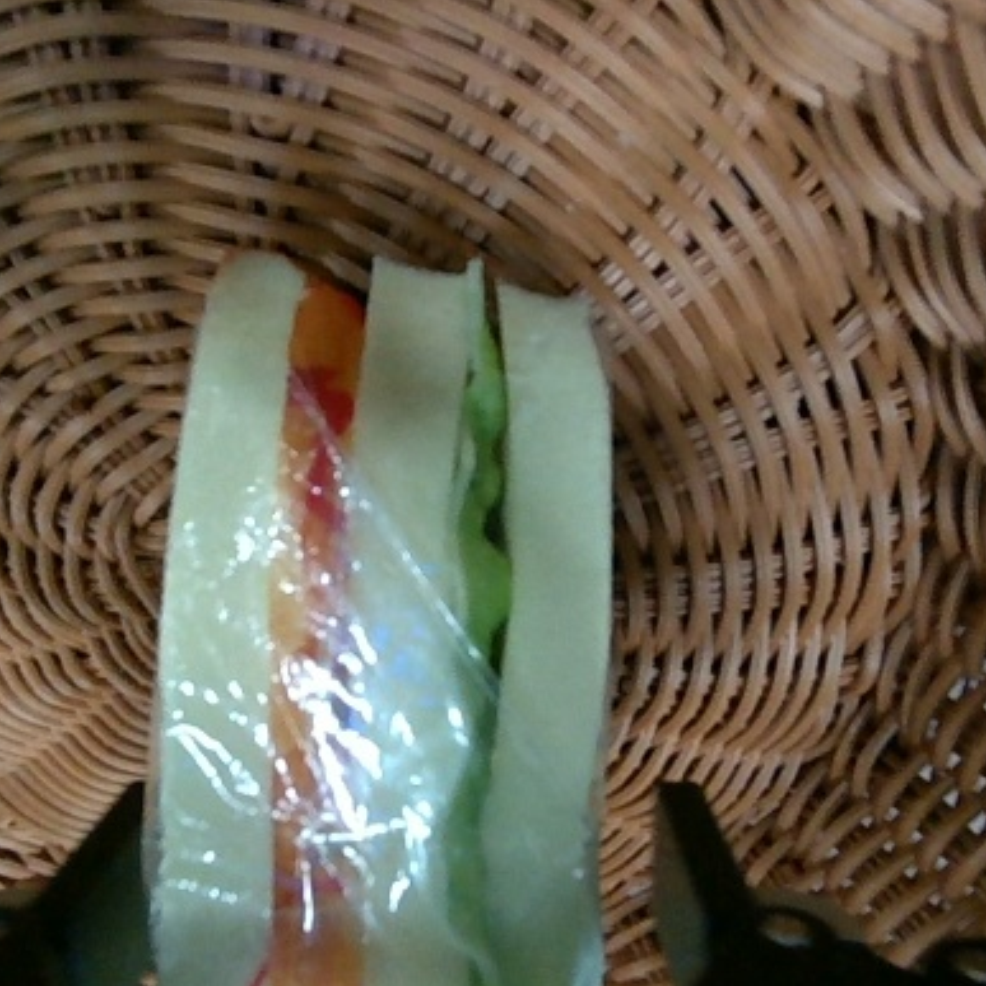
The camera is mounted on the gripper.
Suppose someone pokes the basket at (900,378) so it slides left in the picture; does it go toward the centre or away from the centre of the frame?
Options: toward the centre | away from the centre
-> toward the centre
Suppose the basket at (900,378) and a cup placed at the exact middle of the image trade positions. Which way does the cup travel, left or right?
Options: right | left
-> right
